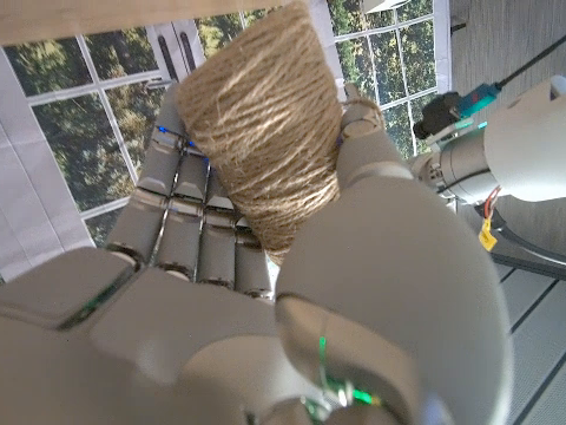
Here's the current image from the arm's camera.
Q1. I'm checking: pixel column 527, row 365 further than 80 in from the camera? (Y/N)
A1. N.

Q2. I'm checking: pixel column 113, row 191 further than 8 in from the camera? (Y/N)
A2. Y.

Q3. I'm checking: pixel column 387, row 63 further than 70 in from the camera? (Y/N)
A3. N.

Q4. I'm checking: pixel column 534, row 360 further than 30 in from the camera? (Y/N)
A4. Y.

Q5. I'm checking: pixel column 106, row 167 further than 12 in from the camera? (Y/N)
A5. Y.

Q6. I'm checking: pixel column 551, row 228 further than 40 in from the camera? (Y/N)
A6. Y.

